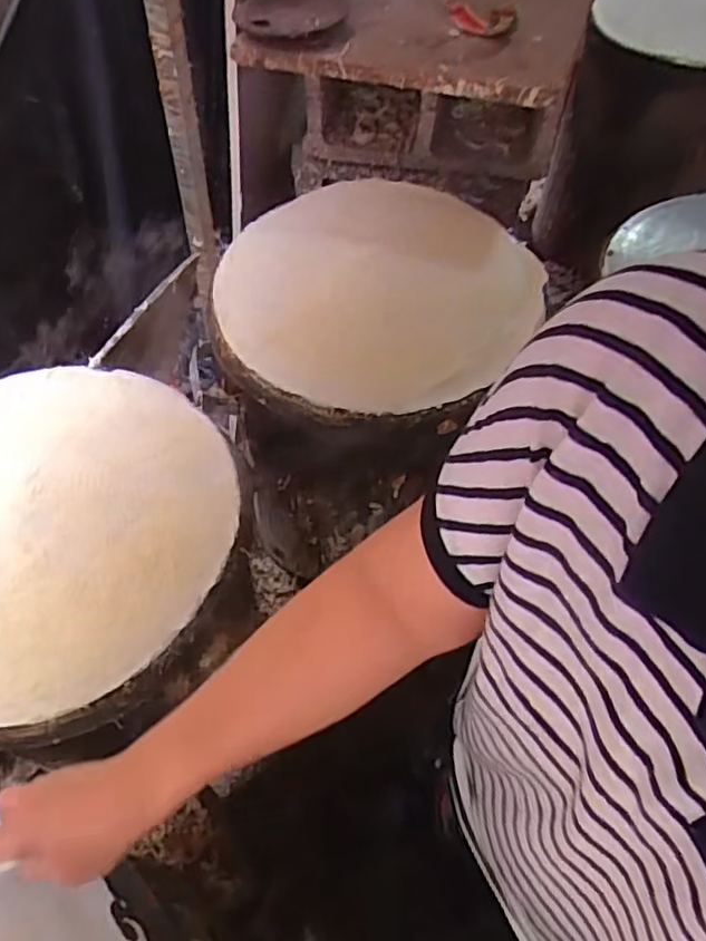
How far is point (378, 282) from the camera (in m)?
0.778
